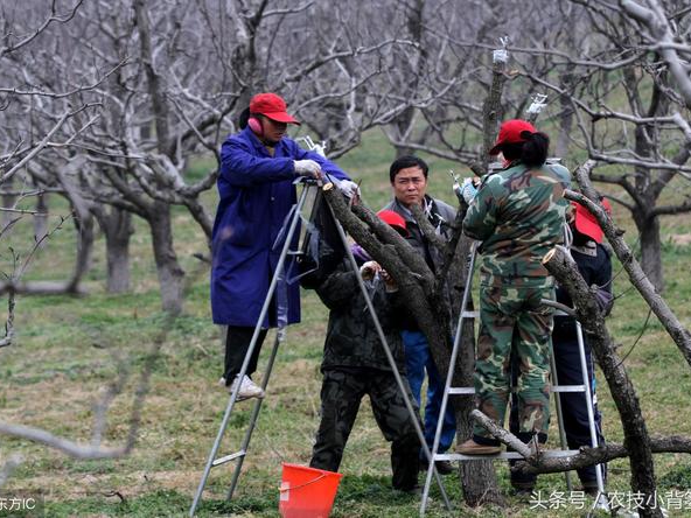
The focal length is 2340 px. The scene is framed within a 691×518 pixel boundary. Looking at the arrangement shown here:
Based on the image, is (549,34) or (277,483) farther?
(549,34)

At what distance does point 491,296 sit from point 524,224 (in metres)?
0.42

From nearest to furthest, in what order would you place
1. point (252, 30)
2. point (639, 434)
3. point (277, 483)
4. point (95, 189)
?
point (639, 434)
point (277, 483)
point (252, 30)
point (95, 189)

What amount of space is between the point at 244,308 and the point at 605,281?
1.95 m

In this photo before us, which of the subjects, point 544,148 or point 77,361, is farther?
point 77,361

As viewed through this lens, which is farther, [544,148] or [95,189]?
[95,189]

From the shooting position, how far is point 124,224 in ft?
120

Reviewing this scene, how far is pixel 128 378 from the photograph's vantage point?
2256cm

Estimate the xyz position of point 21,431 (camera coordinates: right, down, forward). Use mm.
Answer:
(-723, 384, 5218)

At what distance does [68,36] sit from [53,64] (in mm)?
3448

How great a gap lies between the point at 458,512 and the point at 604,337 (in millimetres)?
2446

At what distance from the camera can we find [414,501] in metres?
12.7

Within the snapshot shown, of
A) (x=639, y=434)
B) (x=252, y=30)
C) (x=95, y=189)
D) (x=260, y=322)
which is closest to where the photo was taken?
(x=639, y=434)

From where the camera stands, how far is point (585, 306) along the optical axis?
9.56 meters

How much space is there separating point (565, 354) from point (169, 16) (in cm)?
2393

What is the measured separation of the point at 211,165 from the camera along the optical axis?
65.9m

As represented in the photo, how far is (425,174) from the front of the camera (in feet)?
45.2

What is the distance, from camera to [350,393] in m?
12.7

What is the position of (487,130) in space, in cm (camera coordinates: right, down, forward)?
(73, -67, 1209)

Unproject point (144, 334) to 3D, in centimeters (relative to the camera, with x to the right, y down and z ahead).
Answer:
(-225, 84, 2615)

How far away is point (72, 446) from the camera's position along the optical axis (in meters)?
4.90

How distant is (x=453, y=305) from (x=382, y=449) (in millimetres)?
3637

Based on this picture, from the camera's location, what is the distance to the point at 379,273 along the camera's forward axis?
42.0 feet
